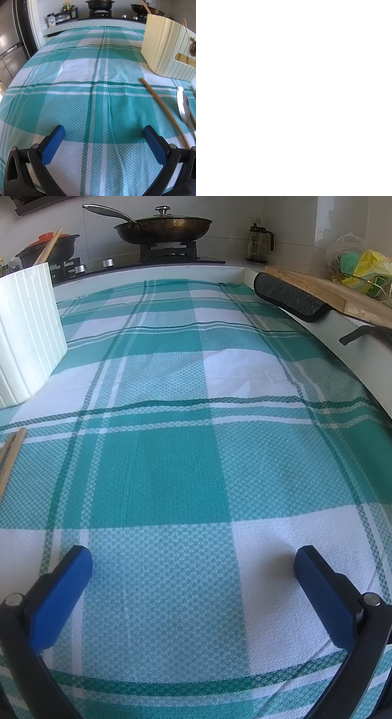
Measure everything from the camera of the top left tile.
### is the steel spoon at (x=183, y=107) closer than 6.6 centimeters to the camera
Nope.

### distance from camera to the cream ribbed utensil holder at (x=169, y=51) (centimetres)? Tell me briefly.
11.6 centimeters or so.

### What distance is the teal plaid tablecloth at (x=80, y=84) from the camera at (centimetres)? Answer in a sentence.
The teal plaid tablecloth at (x=80, y=84) sits about 15.5 centimeters away.

### Depth to point (x=115, y=174), please. Measure in centimetres. Tell me briefly.
Estimated at 7.4 centimeters.

